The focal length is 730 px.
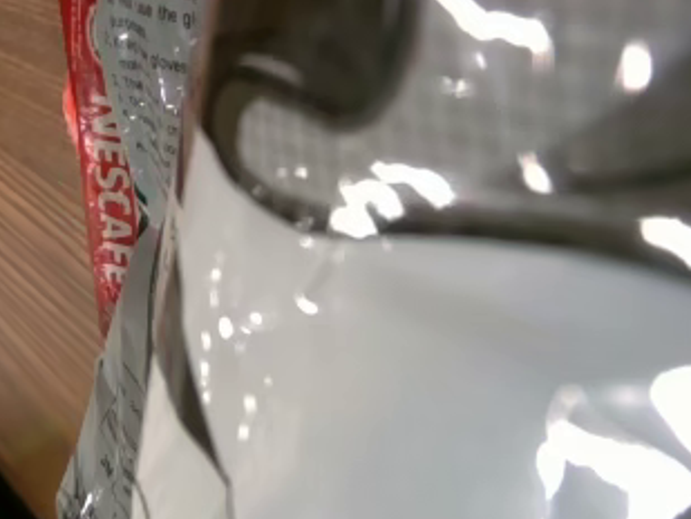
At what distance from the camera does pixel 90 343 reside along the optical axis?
9.92 inches

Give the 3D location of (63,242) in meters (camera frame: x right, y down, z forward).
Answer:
(-0.098, -0.006, 0.240)

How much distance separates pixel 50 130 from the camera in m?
0.22

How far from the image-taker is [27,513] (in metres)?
0.38

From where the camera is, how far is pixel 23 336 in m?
0.29

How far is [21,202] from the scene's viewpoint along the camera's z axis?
0.826 ft

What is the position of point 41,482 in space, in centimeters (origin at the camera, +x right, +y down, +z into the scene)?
(-15.5, 11.5, 34.7)

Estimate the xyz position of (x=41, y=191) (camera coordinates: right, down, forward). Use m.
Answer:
(-0.105, -0.024, 0.237)

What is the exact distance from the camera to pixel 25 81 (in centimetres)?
22.0

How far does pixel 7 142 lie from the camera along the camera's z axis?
242 millimetres

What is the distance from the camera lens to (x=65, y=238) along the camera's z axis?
23.7 cm

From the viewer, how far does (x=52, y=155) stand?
22.4cm
